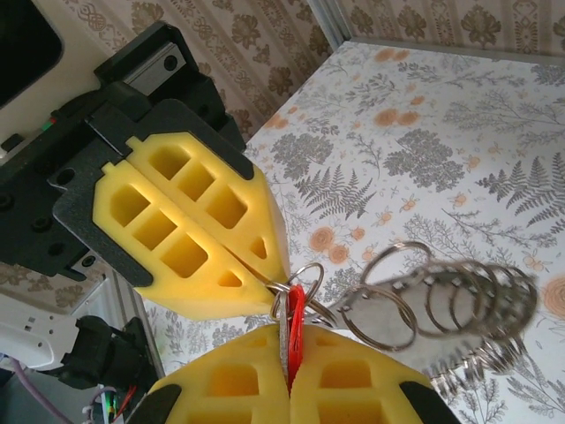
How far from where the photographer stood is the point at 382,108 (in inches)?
23.44

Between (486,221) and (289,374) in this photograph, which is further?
(486,221)

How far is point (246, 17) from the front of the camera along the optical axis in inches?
28.36

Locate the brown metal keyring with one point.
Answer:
(381, 314)

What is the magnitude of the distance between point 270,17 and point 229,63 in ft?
0.44

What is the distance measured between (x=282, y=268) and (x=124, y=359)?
537 mm

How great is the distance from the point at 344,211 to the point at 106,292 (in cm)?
56.9

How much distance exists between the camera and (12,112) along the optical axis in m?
0.10

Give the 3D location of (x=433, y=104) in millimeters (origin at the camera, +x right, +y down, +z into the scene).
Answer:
(232, -168, 537)

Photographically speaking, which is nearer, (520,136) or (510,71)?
(520,136)

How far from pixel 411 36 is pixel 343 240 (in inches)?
18.08

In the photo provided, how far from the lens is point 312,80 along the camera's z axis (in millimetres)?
773

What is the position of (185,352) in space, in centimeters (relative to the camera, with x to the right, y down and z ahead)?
(-15.6, 22.0, 53.8)

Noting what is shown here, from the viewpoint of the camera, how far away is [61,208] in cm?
9.8

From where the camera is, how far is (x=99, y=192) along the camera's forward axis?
0.10 meters

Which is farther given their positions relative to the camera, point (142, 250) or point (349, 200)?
point (349, 200)

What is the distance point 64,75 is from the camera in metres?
0.11

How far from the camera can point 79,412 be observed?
1.949 feet
